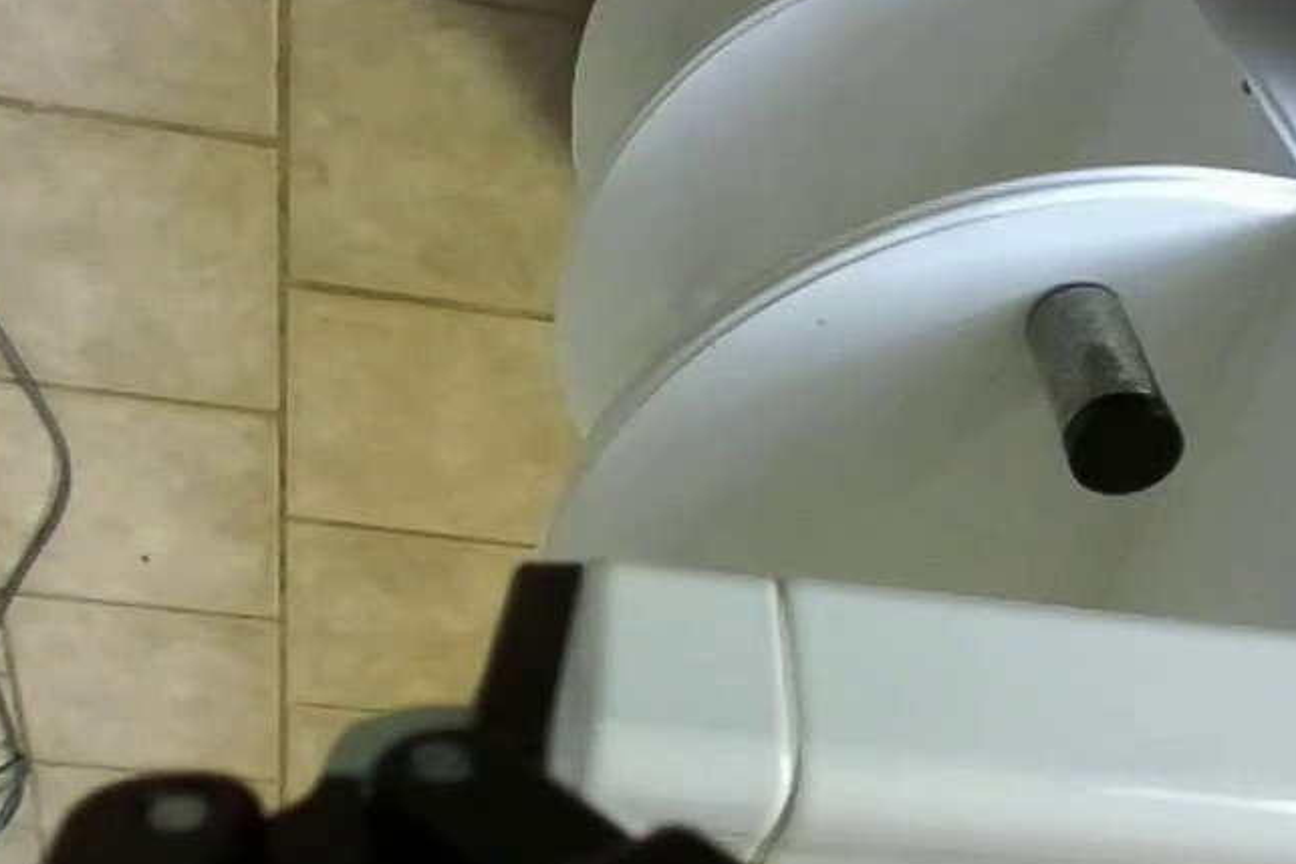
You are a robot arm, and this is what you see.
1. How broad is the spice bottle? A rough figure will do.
42 millimetres
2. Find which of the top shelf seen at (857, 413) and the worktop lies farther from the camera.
the top shelf
